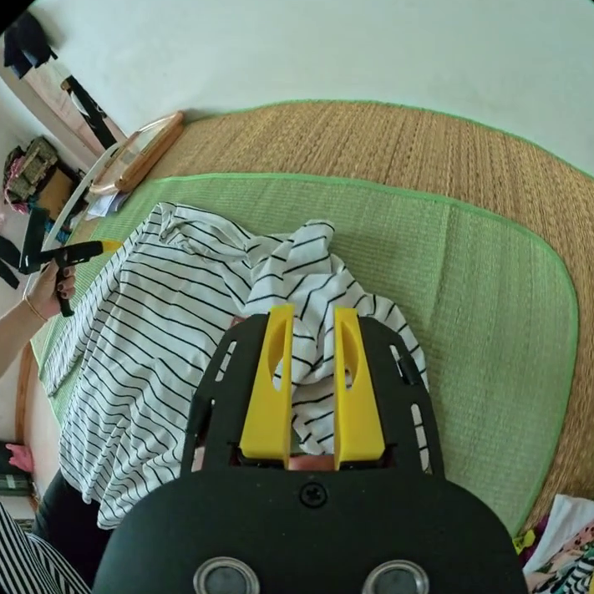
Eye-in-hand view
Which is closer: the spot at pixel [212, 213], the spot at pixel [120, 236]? the spot at pixel [212, 213]
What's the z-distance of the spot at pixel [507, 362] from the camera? 23.5 cm
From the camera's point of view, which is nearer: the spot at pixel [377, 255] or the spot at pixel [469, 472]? the spot at pixel [469, 472]
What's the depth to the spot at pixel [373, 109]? 49.8 cm
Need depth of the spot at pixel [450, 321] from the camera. 28.3 cm
